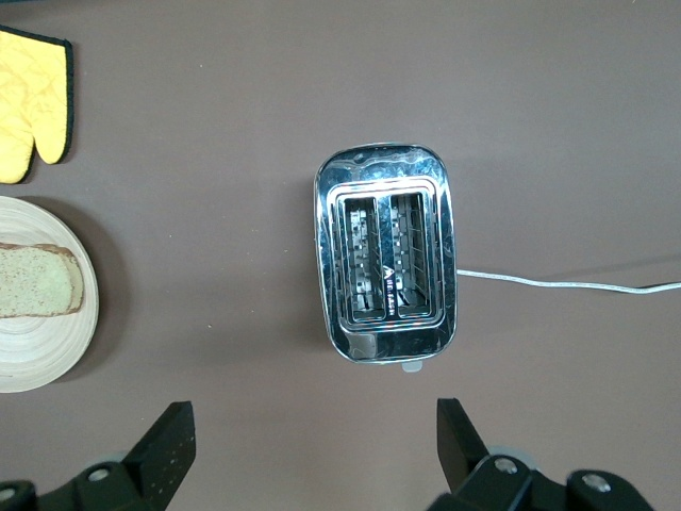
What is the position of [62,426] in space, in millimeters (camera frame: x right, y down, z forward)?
(-467, 282, 678)

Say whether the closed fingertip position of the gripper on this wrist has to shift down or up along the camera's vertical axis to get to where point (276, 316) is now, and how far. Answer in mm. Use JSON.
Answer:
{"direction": "down", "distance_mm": 35}

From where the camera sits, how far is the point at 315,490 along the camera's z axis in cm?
68.3

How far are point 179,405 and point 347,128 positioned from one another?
21.13 inches

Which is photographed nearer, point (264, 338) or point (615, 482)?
point (615, 482)

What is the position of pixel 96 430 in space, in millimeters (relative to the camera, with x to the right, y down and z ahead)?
(-410, 288, 678)

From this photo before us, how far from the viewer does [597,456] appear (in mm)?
669

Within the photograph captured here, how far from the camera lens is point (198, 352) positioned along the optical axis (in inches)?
26.04

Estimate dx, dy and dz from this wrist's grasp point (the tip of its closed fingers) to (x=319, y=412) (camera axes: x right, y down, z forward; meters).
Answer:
(-0.027, 0.193, 0.505)

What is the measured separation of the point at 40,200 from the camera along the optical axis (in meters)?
0.64

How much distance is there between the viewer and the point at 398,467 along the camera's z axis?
677 millimetres

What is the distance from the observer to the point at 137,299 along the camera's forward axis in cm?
65.5

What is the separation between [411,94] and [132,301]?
1.779 feet

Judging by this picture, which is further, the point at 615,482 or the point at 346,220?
the point at 346,220

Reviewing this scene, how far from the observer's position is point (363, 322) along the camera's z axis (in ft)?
1.56

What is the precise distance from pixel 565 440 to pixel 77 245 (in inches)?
32.56

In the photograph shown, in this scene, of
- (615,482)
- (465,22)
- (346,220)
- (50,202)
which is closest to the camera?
(615,482)

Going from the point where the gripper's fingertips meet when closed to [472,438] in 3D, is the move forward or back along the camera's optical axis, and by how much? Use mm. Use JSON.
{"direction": "back", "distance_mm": 44}

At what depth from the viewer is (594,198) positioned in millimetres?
626

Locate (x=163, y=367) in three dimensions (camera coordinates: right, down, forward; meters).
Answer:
(-0.292, 0.180, 0.665)

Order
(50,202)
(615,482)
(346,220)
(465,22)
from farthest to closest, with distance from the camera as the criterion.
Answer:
1. (50,202)
2. (465,22)
3. (346,220)
4. (615,482)

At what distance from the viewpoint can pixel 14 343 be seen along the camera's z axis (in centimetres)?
64.6

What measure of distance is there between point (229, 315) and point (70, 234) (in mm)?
263

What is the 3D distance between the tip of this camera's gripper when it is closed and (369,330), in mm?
311

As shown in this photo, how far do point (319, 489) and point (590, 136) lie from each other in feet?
2.31

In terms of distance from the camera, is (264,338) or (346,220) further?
(264,338)
